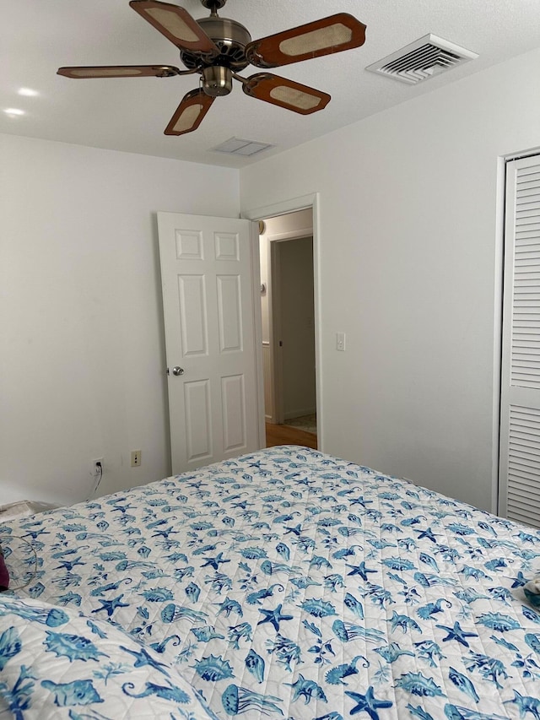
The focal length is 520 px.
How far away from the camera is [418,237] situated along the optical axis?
2.86 meters

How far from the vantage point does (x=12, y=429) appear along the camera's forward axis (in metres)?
3.21

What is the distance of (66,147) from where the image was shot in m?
3.32

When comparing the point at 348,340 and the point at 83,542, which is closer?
the point at 83,542

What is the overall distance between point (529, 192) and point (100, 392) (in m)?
2.81

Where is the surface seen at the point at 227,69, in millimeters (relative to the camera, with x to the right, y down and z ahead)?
(-141, -958, 1716)

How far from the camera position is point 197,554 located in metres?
1.60

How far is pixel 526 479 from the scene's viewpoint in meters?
2.51

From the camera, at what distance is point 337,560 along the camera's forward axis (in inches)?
59.9

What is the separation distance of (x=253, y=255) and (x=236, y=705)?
355cm

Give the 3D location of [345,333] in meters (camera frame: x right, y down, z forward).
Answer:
(0.49, -0.17, 3.36)

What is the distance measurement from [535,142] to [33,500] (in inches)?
134

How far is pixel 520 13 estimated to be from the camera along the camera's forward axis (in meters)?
1.97

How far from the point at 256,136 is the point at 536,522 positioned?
8.93ft

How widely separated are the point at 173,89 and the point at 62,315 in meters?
1.59

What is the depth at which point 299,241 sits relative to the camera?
601 cm

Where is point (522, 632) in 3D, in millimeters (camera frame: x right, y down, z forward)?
(578, 624, 1189)

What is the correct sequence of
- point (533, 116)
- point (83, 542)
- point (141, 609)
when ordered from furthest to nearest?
point (533, 116), point (83, 542), point (141, 609)

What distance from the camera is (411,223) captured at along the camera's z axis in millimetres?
2893

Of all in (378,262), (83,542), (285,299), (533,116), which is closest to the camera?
(83,542)

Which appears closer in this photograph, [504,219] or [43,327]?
[504,219]

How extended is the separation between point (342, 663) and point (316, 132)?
3.03 metres

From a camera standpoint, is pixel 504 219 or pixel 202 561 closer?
pixel 202 561
